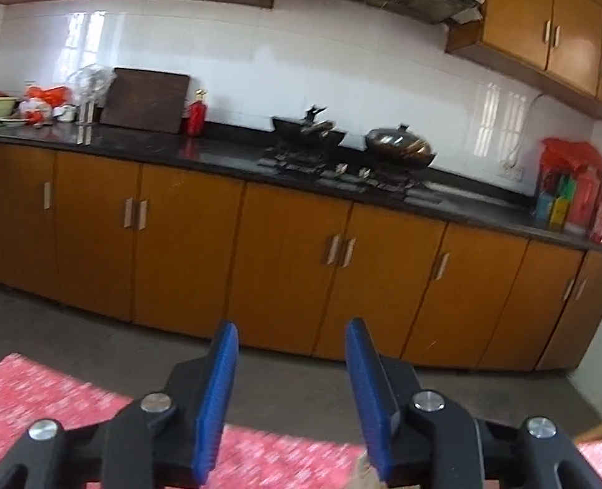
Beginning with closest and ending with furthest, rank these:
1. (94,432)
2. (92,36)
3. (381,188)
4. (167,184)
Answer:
1. (94,432)
2. (167,184)
3. (381,188)
4. (92,36)

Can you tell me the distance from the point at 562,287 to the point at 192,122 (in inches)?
75.98

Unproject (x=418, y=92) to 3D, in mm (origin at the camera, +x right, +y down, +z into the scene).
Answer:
(596, -761, 1770)

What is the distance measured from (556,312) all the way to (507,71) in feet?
4.058

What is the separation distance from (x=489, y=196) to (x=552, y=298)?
0.684m

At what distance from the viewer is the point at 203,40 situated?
5.418 ft

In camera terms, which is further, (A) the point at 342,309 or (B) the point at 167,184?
(A) the point at 342,309

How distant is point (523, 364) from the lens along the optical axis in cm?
166.2

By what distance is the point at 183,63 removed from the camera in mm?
1683

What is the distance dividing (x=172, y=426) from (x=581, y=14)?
2.212 meters

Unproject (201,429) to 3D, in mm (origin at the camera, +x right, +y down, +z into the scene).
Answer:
(-22, 41, 77)

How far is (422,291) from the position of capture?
1484 mm

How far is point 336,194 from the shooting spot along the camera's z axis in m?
1.337

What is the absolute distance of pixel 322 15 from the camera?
163.3cm

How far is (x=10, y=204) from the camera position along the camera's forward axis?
1.294m

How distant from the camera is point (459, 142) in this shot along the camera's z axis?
185.8 cm

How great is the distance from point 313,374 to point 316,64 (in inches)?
55.81

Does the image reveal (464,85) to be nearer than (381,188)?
No

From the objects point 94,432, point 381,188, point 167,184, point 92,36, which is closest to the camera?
point 94,432

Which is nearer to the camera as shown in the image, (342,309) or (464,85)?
(342,309)

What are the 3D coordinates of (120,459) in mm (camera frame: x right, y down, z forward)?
(-36, 44, 63)

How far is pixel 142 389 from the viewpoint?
4.013 ft

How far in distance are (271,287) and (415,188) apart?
768 millimetres
